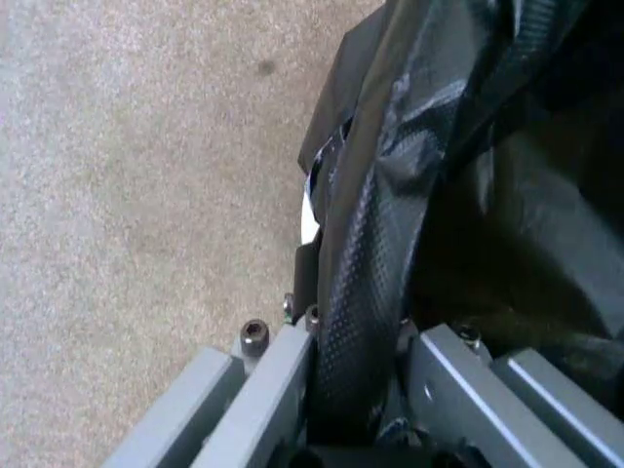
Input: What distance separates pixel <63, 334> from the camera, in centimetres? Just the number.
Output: 31.0
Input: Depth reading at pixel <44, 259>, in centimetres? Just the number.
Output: 30.0
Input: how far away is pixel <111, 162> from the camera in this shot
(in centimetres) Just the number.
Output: 30.9
